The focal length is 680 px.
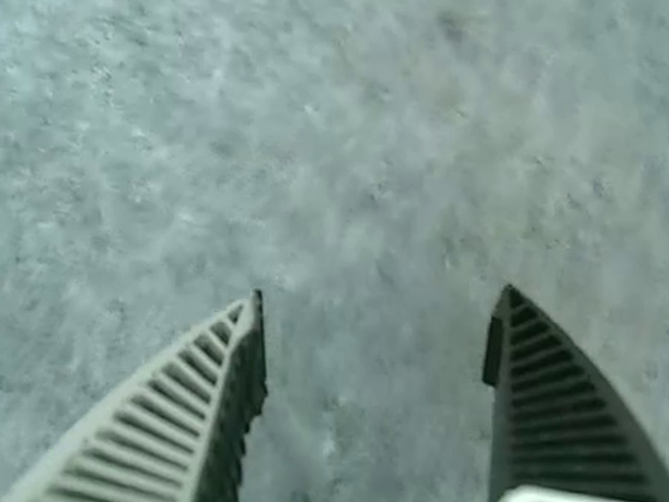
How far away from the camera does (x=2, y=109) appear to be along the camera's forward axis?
148 mm

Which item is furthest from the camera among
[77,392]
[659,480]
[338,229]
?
[338,229]

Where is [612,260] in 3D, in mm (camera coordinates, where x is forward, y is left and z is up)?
(188, -77, -2)

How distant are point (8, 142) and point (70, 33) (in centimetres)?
2.9

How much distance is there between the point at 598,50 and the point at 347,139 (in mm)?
88

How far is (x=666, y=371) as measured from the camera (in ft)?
0.611

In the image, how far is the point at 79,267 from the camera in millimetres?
146

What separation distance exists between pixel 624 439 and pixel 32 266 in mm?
117

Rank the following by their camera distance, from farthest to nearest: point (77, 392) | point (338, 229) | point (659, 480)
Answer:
1. point (338, 229)
2. point (77, 392)
3. point (659, 480)

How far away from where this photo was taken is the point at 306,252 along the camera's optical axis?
0.162 m

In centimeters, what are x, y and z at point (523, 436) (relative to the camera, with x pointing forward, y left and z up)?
(9.4, -2.6, -2.5)

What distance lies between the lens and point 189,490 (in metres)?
0.085

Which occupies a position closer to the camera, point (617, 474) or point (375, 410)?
point (617, 474)

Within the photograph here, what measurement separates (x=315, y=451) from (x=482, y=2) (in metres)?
0.131

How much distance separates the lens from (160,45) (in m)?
0.162

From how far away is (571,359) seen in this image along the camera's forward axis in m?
0.105

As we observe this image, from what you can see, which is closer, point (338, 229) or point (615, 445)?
point (615, 445)

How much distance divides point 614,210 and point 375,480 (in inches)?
3.97

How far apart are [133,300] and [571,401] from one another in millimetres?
93

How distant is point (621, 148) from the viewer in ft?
0.647

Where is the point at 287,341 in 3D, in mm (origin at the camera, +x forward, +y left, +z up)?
(156, 11, -21)

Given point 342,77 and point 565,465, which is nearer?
point 565,465

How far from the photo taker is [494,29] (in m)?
0.192
